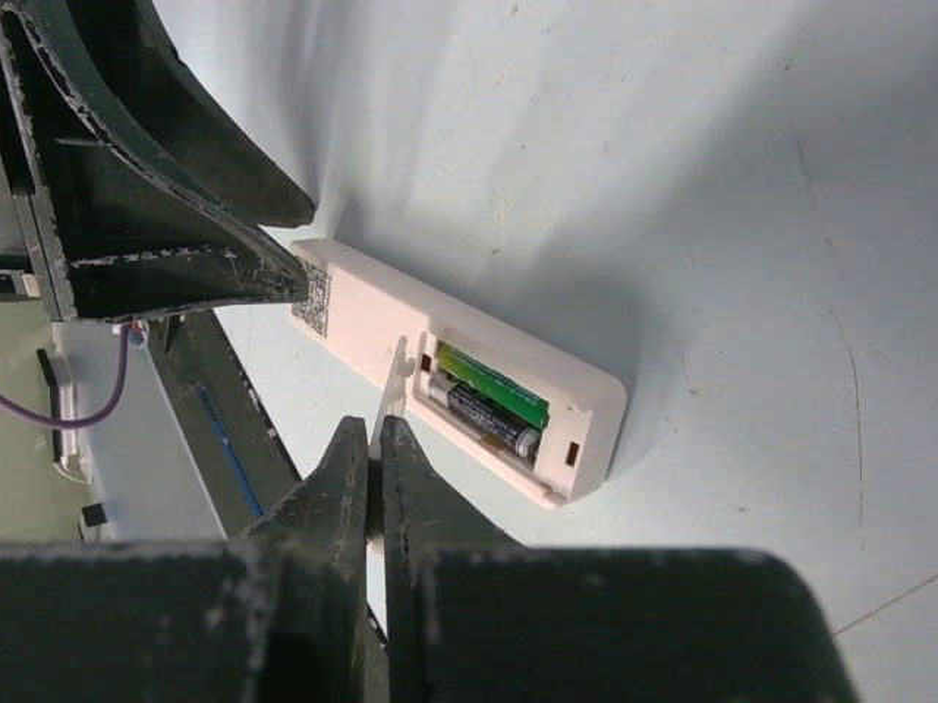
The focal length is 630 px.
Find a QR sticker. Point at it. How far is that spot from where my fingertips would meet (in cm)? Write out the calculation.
Where the fingertips would meet: pixel (378, 426), depth ≈ 14.9 cm
QR sticker: pixel (312, 308), depth ≈ 24.7 cm
Forward = object depth - fingertip depth = 24.7 - 14.9 = 9.8 cm
Right of the fingertips ≈ -2.6 cm
Down from the fingertips ≈ -3.5 cm
Distance = sqrt(forward^2 + right^2 + down^2) = sqrt(9.8^2 + (-2.6)^2 + (-3.5)^2) = 10.7 cm
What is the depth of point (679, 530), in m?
0.157
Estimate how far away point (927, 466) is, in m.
0.114
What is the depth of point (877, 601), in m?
0.124
